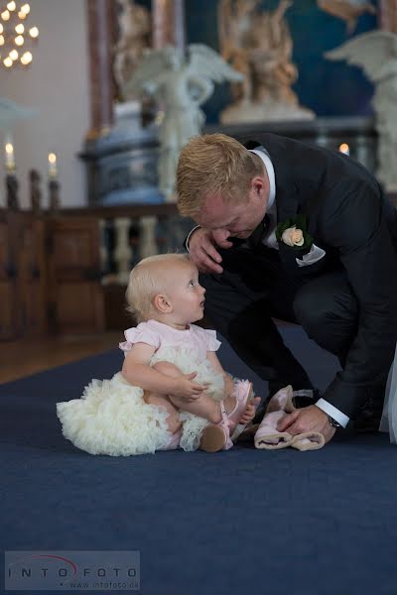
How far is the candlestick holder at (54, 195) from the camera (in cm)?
794.1
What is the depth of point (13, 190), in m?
7.254
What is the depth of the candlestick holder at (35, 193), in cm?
771.7
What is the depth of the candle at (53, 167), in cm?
798.4
